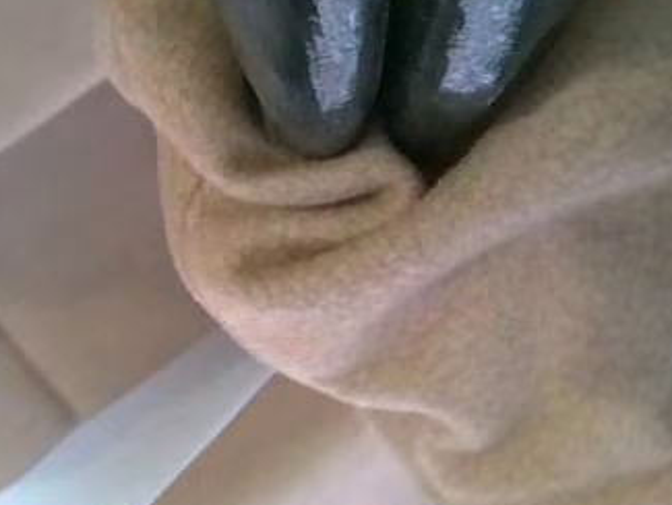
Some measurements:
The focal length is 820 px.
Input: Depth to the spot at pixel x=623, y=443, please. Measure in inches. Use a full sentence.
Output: In this image, the depth of the spot at pixel x=623, y=443 is roughly 4.4 inches.
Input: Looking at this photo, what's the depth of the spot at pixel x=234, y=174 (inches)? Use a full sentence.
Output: Along the camera's viewing axis, the spot at pixel x=234, y=174 is 3.4 inches out.
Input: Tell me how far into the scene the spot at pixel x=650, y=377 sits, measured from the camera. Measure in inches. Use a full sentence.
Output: The picture puts the spot at pixel x=650, y=377 at a depth of 4.2 inches.
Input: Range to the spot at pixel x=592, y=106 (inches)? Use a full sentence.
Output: Along the camera's viewing axis, the spot at pixel x=592, y=106 is 3.3 inches out.
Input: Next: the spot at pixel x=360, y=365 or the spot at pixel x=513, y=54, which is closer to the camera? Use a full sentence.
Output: Comparing the spot at pixel x=360, y=365 with the spot at pixel x=513, y=54, the nearer to the camera is the spot at pixel x=513, y=54.
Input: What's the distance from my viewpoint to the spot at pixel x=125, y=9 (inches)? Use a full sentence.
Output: Relative to the camera, the spot at pixel x=125, y=9 sits at a depth of 3.3 inches.
